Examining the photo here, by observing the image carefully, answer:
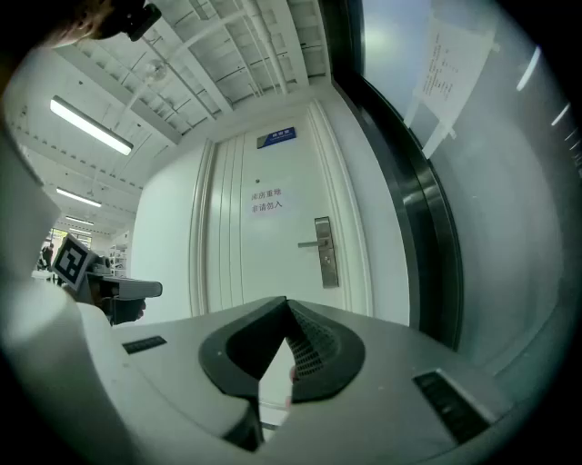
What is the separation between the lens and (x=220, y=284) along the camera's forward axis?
2.456ft

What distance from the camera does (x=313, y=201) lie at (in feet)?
2.291

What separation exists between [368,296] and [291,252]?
404 millimetres

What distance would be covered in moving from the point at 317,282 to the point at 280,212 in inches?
15.96

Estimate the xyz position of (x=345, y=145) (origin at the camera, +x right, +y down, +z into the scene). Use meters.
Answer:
(0.312, -0.485, 0.674)

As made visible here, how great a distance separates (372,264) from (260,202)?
25.96 inches

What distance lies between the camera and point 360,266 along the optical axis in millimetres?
528

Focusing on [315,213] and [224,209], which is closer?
[315,213]

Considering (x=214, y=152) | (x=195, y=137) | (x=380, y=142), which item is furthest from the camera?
(x=195, y=137)

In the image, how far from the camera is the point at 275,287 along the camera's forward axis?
660mm

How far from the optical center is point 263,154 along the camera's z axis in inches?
33.81

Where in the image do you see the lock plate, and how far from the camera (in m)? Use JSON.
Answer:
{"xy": [325, 252], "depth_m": 0.623}

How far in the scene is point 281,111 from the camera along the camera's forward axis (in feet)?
2.903

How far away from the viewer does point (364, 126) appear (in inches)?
25.52

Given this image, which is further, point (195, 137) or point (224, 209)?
point (195, 137)

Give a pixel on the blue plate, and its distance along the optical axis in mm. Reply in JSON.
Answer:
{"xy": [275, 137], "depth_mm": 862}

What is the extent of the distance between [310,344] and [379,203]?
675 mm

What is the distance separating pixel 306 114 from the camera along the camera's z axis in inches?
33.11

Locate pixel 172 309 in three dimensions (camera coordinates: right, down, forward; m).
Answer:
(-0.910, 0.607, 0.780)
